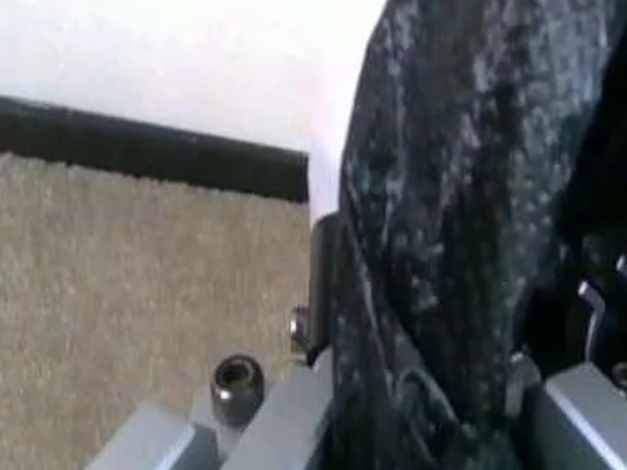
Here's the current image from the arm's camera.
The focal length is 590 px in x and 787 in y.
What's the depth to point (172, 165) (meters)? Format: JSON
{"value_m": 0.563}
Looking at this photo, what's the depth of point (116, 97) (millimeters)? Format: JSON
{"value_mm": 503}
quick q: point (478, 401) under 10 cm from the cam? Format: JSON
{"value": true}
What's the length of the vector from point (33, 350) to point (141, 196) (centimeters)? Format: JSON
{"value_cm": 14.1}
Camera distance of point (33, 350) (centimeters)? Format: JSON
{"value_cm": 47.0}
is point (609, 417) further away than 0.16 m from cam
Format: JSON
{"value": false}
